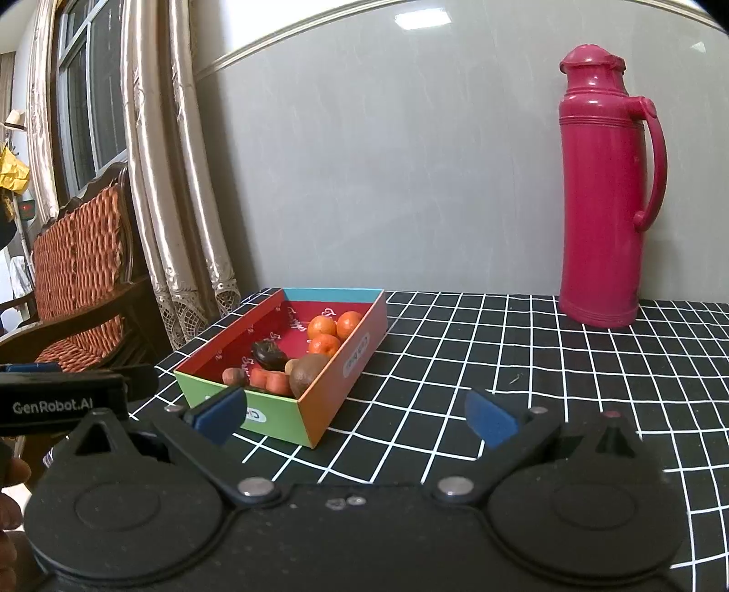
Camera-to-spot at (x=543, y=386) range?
12.1 inches
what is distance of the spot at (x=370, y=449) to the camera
11.1 inches
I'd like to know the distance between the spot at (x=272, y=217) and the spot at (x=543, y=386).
24.3 inches
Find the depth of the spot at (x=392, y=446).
11.0 inches
